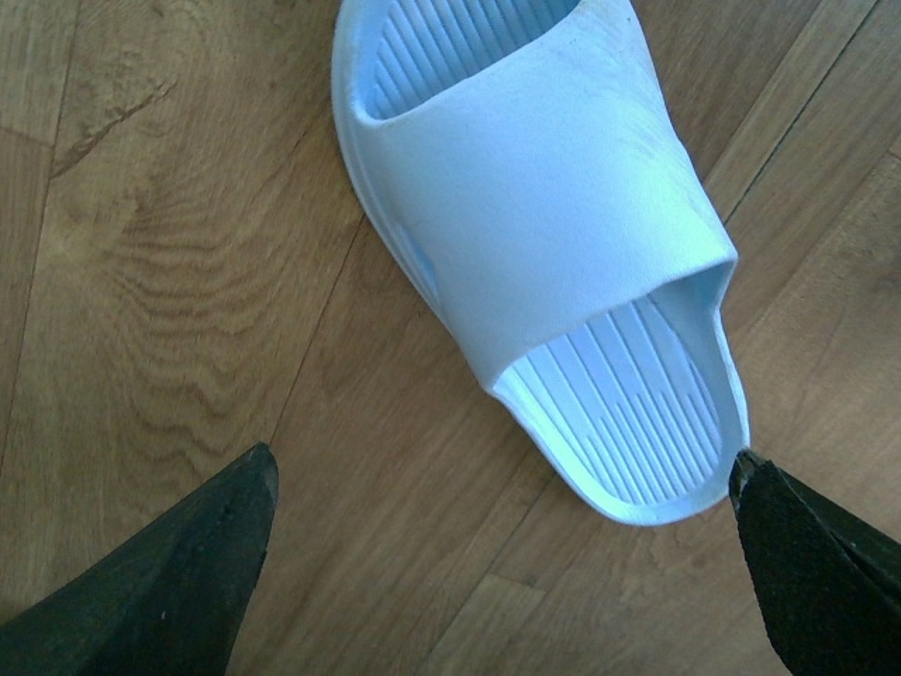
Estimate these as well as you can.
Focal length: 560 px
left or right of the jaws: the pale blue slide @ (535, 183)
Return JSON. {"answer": "right"}
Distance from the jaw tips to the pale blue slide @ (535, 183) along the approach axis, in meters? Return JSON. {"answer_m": 0.07}
